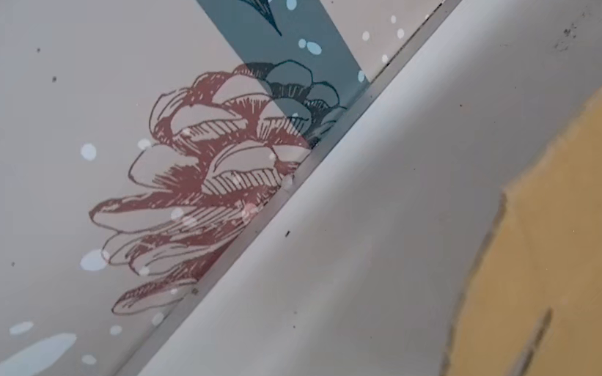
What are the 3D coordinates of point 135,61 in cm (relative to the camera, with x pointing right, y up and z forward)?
(-10.9, 8.0, 40.8)

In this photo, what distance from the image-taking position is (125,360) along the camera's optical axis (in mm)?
487

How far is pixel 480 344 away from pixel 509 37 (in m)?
0.411

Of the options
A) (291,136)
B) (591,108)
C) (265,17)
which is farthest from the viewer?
(291,136)

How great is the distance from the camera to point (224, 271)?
477 millimetres

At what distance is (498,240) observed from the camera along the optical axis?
8.5 centimetres

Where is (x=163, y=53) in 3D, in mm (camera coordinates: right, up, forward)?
(-92, 89, 417)

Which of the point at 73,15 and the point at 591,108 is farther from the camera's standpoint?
the point at 73,15

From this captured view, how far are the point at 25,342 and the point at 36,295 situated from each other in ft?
0.129

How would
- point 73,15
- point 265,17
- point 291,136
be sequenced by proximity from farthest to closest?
point 291,136, point 265,17, point 73,15

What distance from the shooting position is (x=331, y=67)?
0.499 metres

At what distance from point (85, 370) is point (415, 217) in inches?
12.26

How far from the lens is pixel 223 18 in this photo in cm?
43.1

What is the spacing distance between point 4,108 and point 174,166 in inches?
4.48

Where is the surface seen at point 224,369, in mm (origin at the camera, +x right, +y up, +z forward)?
(-58, -136, 405)

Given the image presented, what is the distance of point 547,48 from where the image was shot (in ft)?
1.358

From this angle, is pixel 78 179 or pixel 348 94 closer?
pixel 78 179

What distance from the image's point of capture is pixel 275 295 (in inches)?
16.47

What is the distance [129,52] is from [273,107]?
12.2cm

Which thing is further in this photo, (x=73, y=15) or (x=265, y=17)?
(x=265, y=17)

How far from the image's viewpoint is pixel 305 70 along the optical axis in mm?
485

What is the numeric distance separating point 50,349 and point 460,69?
0.409 metres

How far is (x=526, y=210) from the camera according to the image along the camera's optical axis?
3.37 inches
